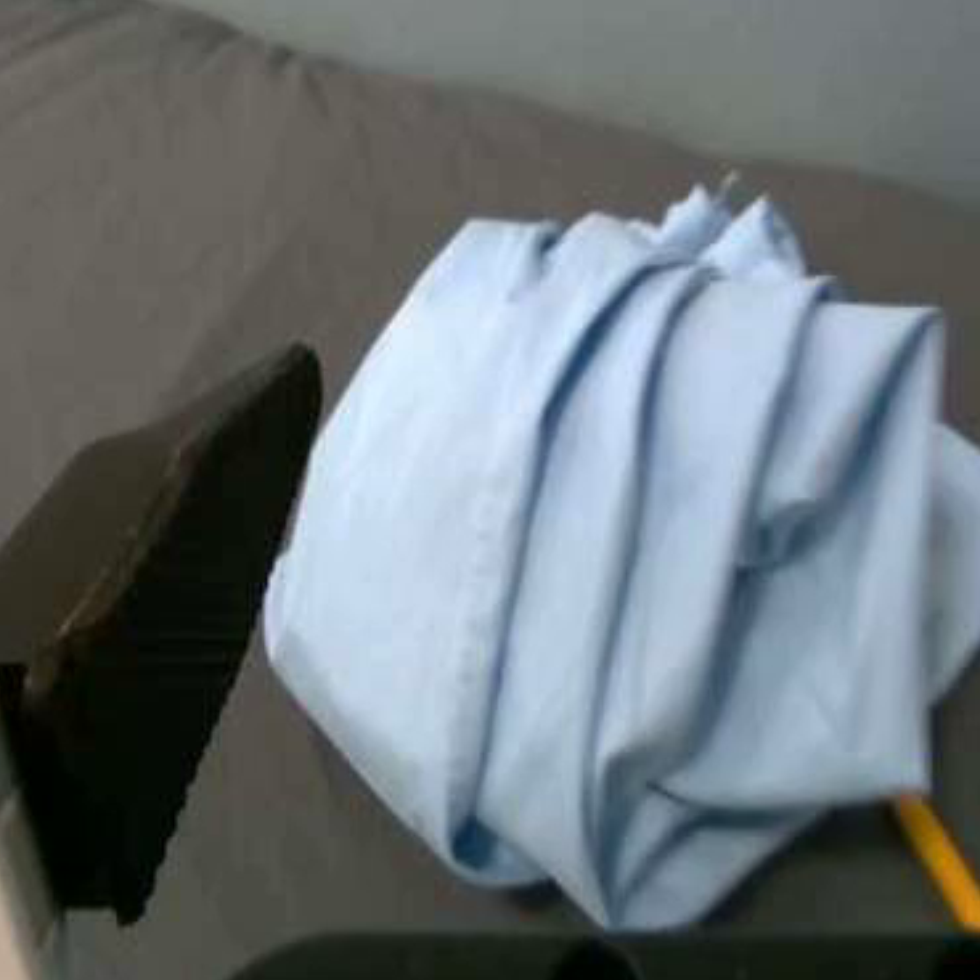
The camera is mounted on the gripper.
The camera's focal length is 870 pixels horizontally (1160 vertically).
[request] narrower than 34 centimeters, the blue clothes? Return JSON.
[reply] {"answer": true}
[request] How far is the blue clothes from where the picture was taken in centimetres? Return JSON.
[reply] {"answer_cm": 27.0}
